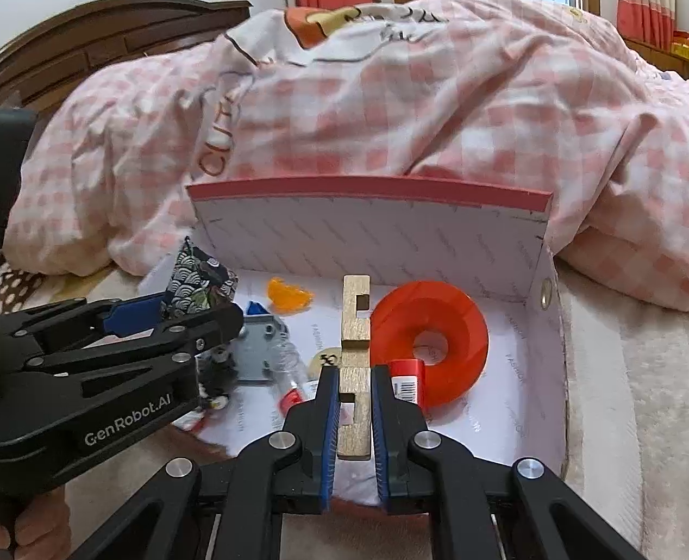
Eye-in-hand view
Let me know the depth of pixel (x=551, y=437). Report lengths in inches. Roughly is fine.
4
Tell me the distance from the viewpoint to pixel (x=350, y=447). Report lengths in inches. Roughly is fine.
4
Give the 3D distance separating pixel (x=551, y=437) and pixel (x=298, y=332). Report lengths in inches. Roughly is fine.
7
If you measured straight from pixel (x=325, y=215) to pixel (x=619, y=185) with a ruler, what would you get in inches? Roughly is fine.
8
